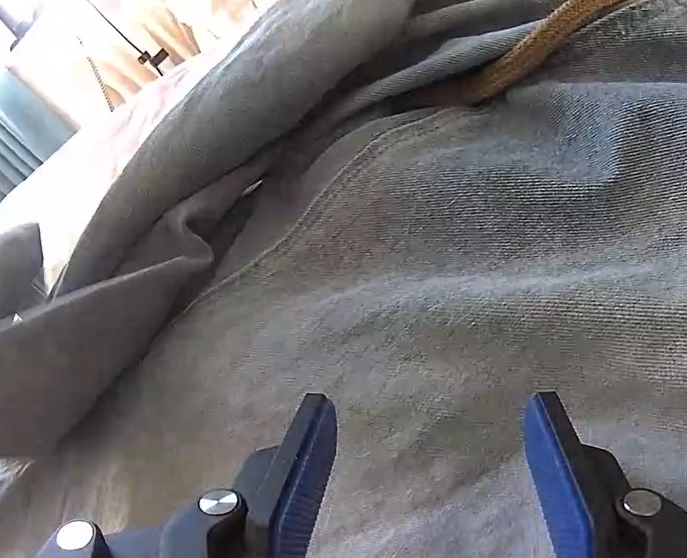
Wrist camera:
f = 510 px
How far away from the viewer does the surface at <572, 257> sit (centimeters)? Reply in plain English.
The surface at <572, 257> has a depth from the camera of 13.4 cm.
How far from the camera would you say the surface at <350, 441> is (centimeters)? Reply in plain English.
The distance from the camera to the surface at <350, 441> is 14.8 cm.
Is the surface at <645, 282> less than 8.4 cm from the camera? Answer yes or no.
No
